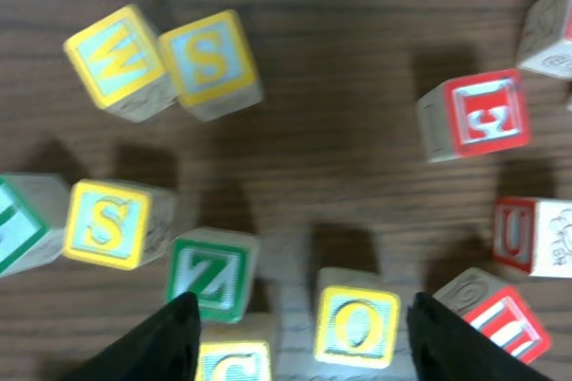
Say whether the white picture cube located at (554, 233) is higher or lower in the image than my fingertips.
higher

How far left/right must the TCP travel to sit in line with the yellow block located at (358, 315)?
right: 23mm

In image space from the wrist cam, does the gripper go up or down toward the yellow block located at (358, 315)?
down

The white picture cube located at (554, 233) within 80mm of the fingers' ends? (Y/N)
N

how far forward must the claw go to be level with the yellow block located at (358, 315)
27mm

